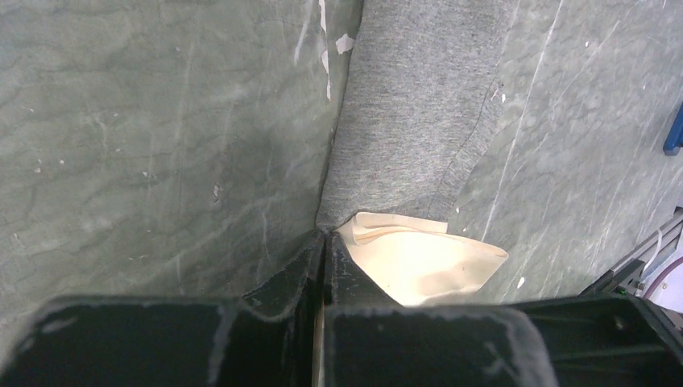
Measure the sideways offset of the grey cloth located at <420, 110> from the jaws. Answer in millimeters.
Just about 41 millimeters to the right.
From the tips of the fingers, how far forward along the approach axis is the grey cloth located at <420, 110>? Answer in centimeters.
Still 4.7 centimeters.
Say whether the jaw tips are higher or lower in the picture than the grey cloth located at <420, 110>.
The jaw tips are lower in the picture.
